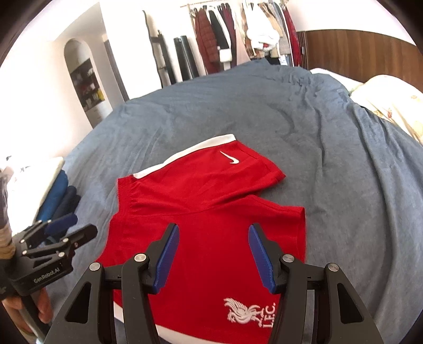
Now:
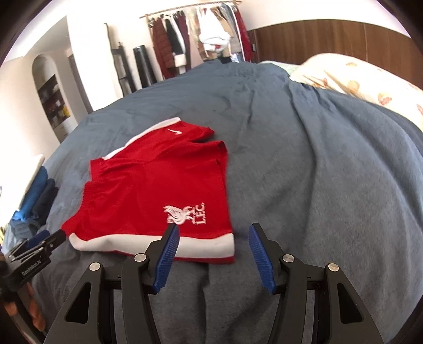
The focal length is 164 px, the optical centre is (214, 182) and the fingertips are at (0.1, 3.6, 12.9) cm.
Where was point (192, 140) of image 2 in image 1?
[258, 187]
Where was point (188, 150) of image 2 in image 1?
[258, 211]
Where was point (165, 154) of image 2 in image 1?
[222, 207]
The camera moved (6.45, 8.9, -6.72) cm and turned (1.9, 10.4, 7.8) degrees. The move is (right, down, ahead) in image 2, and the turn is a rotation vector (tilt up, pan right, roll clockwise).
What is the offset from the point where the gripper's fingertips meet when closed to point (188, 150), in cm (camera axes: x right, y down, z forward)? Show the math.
Match in image 1: (258, 211)
Lens distortion: small
Without the rotation = (258, 211) rotated by (-1.9, -10.4, -7.8) degrees = (231, 211)
Shift in y = 211 - 150 = 61 px
Pixels from centre = 211 - 182 = 29 px
Depth = (focal length * move down - pixels from centre * move ahead) / shift = (164 * 8.9 - 29 * (-6.72)) / 61 = (1459.6 - (-194.88)) / 61 = 1654.48 / 61 = 27.1 cm
Right of the camera = (x - centre x) * depth / focal length = (188 - 214) * 27.1 / 164 = -4.3 cm
Down from the camera = (y - centre y) * depth / focal length = (150 - 182) * 27.1 / 164 = -5.3 cm
Offset = (right, down, depth) - fingertips = (-4.3, -5.3, 27.1) - (0.1, 3.6, 12.9) = (-4.4, -8.9, 14.2) cm
If I closed now, would that point be between the fingertips? no
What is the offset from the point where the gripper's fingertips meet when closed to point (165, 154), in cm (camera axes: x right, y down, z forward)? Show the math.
Match in image 1: (222, 207)
Lens distortion: small
Without the rotation = (222, 207) rotated by (-1.9, -10.4, -7.8) degrees = (196, 213)
Shift in y = 213 - 154 = 59 px
Pixels from centre = 213 - 182 = 31 px
Depth = (focal length * move down - pixels from centre * move ahead) / shift = (164 * 8.9 - 31 * (-6.72)) / 59 = (1459.6 - (-208.32)) / 59 = 1667.92 / 59 = 28.3 cm
Right of the camera ≈ -8.8 cm
Down from the camera ≈ -4.9 cm
Offset = (right, down, depth) - fingertips = (-8.8, -4.9, 28.3) - (0.1, 3.6, 12.9) = (-8.9, -8.5, 15.4) cm
If I closed now, would that point be between the fingertips? no
